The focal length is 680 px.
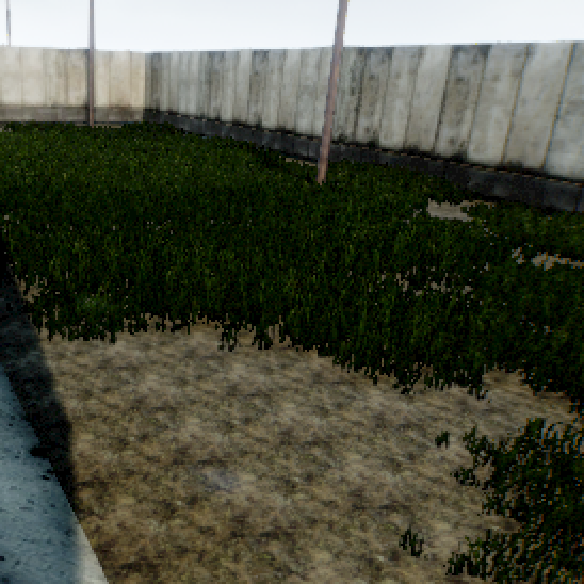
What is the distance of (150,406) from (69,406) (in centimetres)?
75

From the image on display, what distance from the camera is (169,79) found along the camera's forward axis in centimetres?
3655

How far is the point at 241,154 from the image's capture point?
80.0 ft

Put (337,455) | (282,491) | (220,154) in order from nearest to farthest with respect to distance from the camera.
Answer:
1. (282,491)
2. (337,455)
3. (220,154)

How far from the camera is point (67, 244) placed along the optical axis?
10.2 metres

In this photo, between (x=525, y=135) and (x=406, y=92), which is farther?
(x=406, y=92)

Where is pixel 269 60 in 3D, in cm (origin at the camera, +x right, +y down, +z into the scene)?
(-120, -891, 2848)

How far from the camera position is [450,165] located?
20.9 m

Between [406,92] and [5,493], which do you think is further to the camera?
[406,92]

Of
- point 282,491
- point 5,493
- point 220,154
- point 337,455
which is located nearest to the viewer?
point 5,493

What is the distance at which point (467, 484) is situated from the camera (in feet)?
18.3

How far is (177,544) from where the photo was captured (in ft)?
14.1

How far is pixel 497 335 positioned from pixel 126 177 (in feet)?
38.9

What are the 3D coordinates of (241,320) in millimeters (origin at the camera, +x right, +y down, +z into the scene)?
(-657, 365, 8354)

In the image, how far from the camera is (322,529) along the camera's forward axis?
4.70 m

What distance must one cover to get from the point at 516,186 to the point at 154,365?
562 inches

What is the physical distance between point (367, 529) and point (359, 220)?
9255mm

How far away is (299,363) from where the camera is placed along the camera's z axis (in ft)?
24.9

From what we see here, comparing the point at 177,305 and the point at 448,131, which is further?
the point at 448,131

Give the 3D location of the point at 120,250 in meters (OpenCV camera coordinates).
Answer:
(-2.64, -0.63, 10.20)

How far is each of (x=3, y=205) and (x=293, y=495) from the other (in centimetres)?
1082

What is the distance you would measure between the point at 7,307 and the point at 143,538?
15.7ft

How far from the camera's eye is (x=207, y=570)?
13.4 feet
